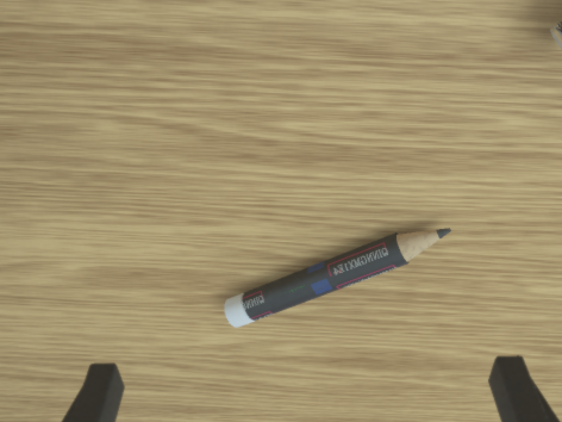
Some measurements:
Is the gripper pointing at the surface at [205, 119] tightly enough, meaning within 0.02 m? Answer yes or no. no
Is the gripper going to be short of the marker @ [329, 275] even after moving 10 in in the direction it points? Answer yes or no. no
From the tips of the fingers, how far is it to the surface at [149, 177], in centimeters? 17.9 cm, roughly.
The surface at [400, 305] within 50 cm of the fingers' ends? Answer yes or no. yes
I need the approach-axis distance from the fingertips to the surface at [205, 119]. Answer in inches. The surface at [205, 119]: 6.0 in.
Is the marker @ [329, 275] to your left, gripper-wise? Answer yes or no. no
